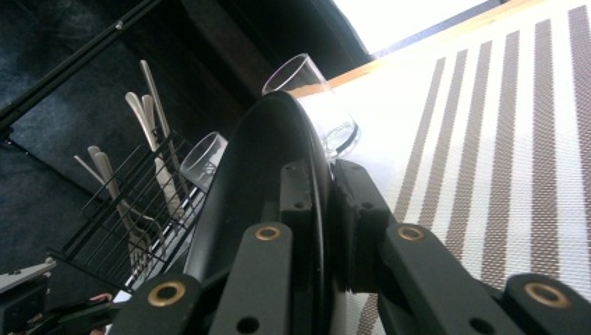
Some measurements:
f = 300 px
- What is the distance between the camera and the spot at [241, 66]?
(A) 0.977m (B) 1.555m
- B
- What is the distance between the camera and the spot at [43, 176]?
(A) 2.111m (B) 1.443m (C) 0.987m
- C
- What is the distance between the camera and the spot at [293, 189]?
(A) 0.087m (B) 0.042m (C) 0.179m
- A
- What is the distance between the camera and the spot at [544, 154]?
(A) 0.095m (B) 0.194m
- B
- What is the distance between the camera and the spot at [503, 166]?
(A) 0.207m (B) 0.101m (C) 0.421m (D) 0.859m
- A
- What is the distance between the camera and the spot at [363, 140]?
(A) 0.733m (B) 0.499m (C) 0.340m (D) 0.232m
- C
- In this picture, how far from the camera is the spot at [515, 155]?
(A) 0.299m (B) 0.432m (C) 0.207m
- C
